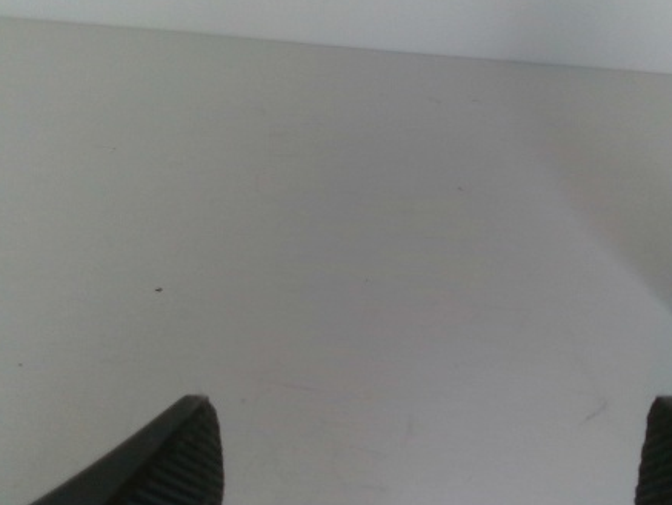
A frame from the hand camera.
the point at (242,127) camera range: 19.9 inches
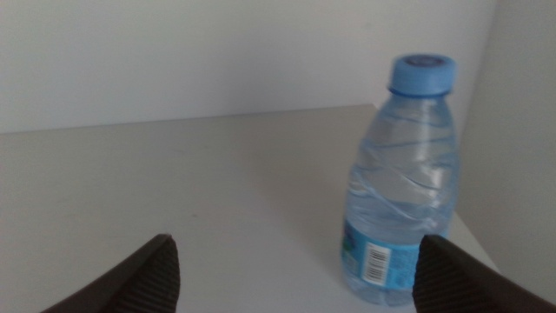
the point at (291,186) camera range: 16.1 inches
